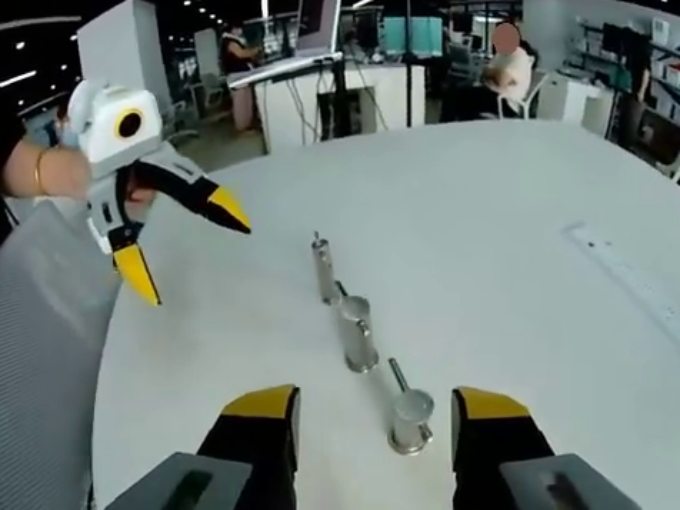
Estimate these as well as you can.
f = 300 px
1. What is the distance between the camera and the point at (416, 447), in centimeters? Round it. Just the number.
16
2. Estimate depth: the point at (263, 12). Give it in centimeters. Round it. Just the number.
363
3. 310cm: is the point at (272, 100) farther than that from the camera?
no
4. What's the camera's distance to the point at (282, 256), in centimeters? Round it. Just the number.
33
